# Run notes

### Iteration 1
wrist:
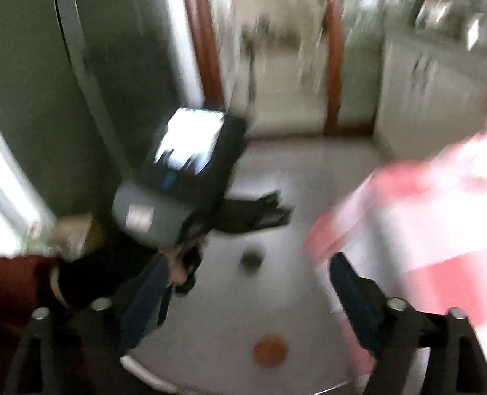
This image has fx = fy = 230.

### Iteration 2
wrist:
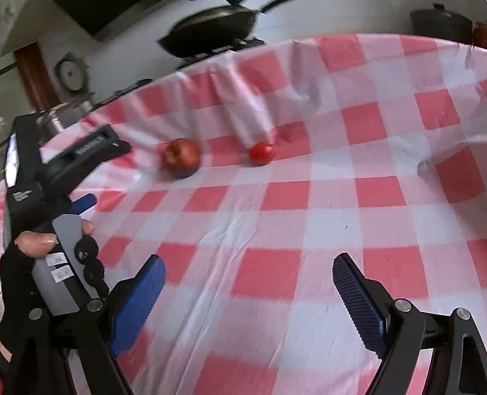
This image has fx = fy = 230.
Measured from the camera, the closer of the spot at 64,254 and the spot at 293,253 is the spot at 64,254.
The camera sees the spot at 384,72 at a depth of 0.235 m.
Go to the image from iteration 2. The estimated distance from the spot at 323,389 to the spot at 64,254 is 0.215 m.
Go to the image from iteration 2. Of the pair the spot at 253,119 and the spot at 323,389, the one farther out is the spot at 253,119.
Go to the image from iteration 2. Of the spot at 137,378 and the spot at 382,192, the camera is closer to the spot at 137,378.
